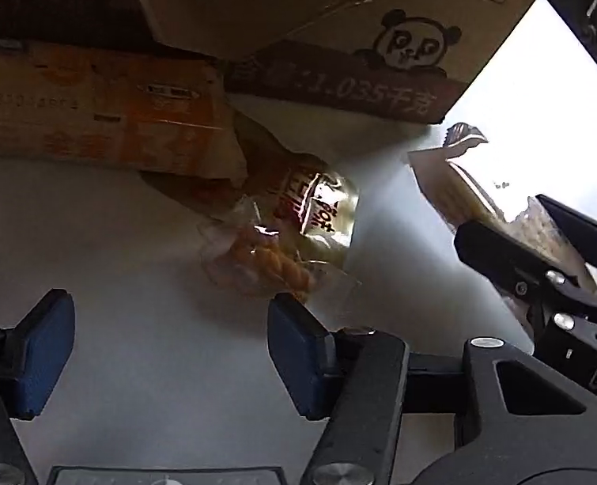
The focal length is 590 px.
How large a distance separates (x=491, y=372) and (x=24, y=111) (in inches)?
6.43

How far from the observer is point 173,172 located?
0.719 feet

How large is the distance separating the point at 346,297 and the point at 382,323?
0.72 inches

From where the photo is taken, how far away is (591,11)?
1.262 metres

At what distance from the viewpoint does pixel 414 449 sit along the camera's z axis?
205 millimetres

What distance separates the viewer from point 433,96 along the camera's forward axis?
301 millimetres

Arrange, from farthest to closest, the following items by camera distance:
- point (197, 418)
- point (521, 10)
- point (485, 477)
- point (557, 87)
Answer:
point (557, 87) → point (521, 10) → point (197, 418) → point (485, 477)

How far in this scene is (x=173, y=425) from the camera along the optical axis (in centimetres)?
17.5

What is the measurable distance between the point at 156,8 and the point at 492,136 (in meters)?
0.242

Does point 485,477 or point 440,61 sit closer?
point 485,477

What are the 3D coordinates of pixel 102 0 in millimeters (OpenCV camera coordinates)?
(-73, -92, 203)

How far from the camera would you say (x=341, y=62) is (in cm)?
26.3

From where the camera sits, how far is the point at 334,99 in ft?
0.932

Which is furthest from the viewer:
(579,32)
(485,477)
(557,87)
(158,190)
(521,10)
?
(579,32)

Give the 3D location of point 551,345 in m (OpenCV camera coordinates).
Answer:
(0.082, 0.034, 0.175)

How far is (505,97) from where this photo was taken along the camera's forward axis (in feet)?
1.283

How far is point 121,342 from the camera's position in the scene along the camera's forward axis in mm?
182

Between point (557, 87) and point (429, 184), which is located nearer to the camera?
point (429, 184)

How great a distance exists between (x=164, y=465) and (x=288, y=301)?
0.230ft

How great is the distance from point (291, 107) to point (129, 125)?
0.339ft

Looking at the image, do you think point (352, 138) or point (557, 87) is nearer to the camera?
point (352, 138)

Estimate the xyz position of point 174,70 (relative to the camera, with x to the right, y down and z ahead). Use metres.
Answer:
(-0.046, -0.066, 0.216)
